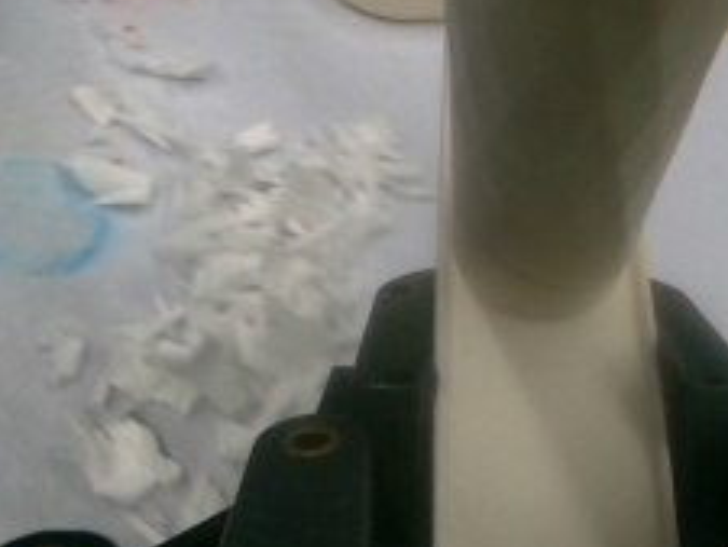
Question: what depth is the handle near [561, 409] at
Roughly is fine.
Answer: It's roughly 8 cm from the lens.

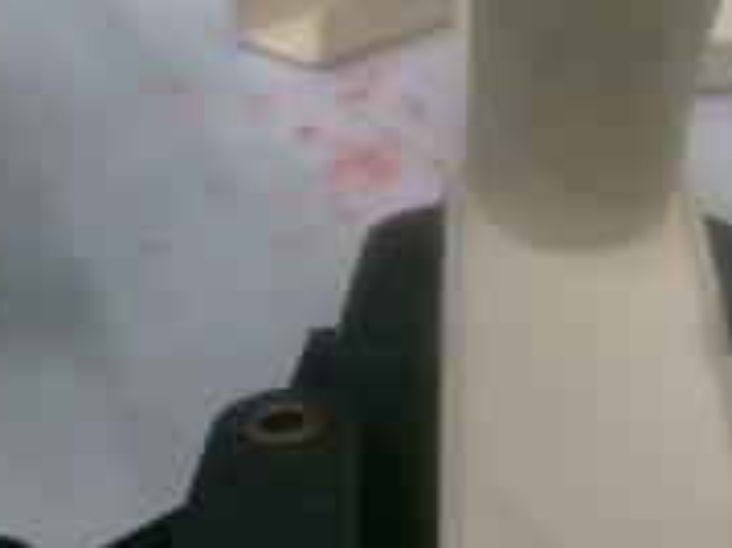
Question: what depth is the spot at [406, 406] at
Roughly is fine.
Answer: It's roughly 8 cm from the lens.

